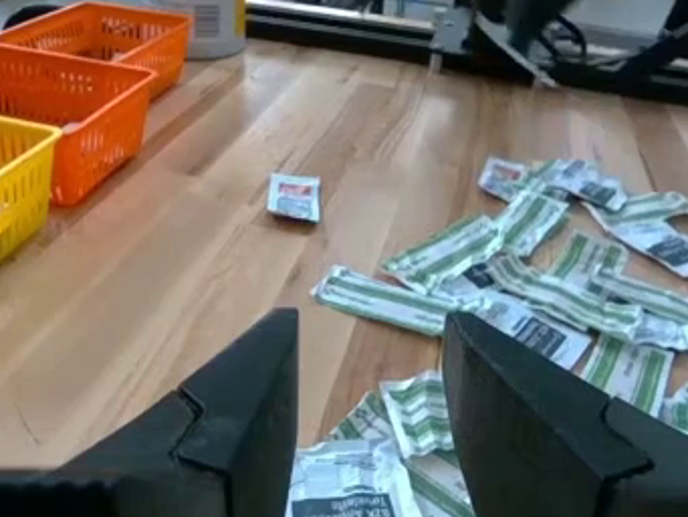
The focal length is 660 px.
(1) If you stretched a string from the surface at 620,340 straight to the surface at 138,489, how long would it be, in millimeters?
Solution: ~338 mm
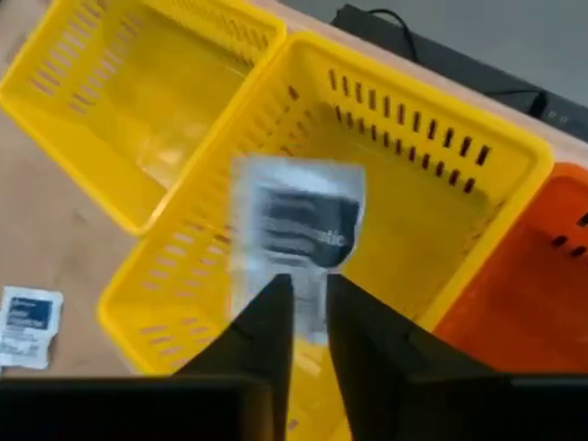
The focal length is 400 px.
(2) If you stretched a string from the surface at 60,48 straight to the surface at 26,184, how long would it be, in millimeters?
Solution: ~103 mm
